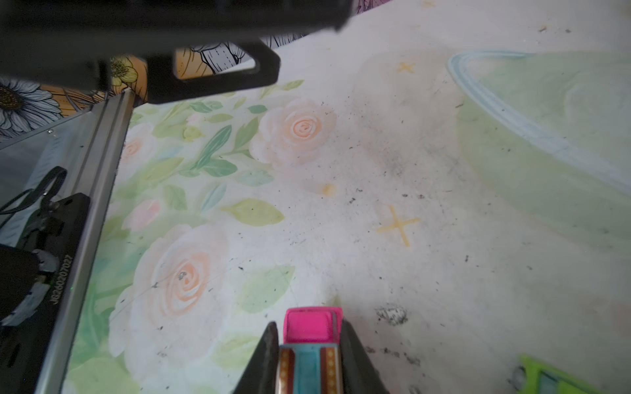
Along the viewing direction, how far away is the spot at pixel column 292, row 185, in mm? 205 mm
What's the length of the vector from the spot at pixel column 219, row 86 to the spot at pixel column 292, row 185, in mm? 95 mm
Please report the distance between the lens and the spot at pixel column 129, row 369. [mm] 159 mm
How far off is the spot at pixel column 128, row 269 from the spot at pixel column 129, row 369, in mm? 78 mm
